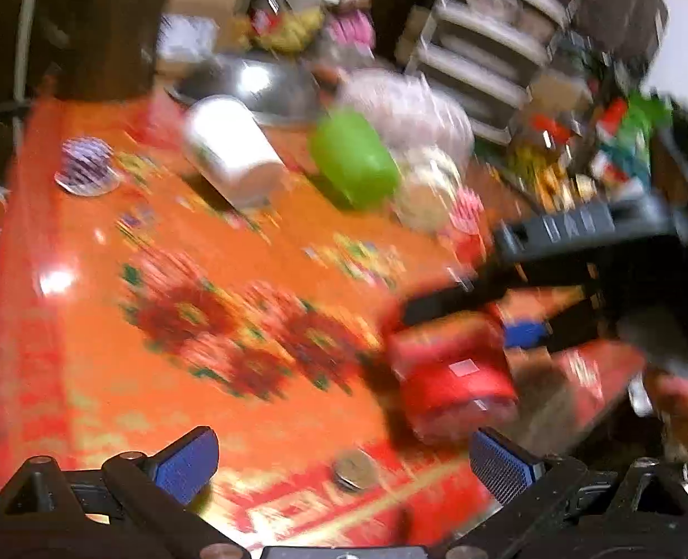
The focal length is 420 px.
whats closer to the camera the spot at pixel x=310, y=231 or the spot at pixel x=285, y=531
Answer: the spot at pixel x=285, y=531
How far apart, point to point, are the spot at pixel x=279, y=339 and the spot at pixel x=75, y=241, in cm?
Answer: 16.1 cm
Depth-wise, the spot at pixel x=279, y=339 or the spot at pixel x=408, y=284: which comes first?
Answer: the spot at pixel x=279, y=339
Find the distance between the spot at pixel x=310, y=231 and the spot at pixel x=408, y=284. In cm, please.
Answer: 9.2 cm
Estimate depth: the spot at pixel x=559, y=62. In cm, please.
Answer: 94.0 cm
